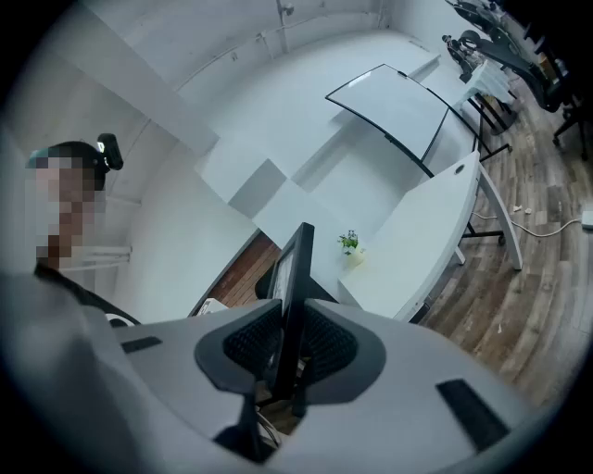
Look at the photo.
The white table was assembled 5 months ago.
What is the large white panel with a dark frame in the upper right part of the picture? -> It looks like a whiteboard on a dark stand.
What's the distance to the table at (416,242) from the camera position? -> 41.0 cm.
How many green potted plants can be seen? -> Just one.
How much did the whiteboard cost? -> The photo doesn't show a price, so I can't tell what the whiteboard cost.
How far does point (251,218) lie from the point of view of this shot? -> 100.1 cm.
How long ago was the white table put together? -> 5 months ago.
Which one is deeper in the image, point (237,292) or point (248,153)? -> Point (237,292).
